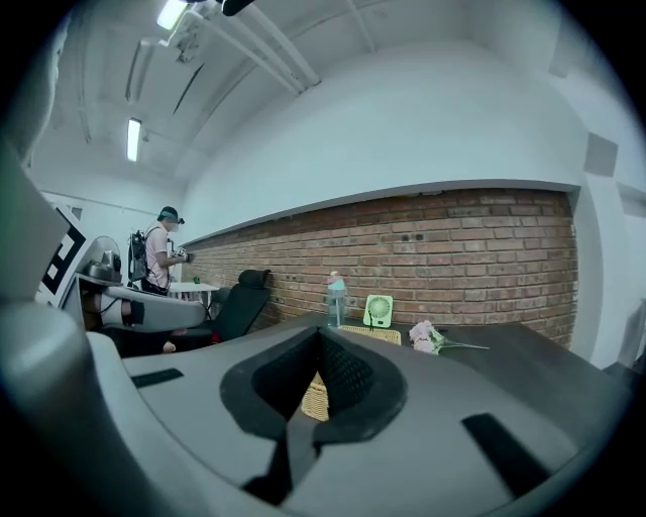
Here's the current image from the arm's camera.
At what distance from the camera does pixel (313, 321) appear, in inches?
Approximately 30.8 in.

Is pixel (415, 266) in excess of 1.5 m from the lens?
No.

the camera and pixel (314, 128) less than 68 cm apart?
No.

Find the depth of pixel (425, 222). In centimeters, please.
69.6 cm or so.

